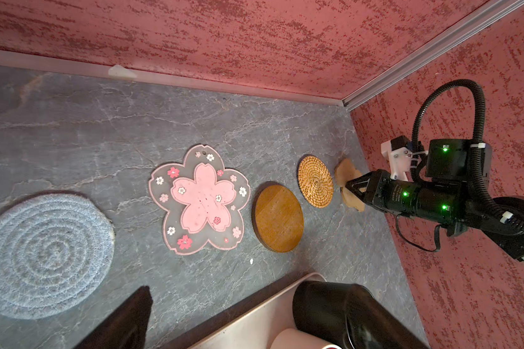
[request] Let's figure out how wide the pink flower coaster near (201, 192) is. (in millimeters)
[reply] For the pink flower coaster near (201, 192), the width is 138 millimeters.
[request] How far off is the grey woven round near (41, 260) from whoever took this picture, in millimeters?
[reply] The camera is separated from the grey woven round near (41, 260) by 204 millimeters.
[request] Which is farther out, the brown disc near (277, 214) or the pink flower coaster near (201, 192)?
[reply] Of the pair the brown disc near (277, 214) and the pink flower coaster near (201, 192), the one farther out is the brown disc.
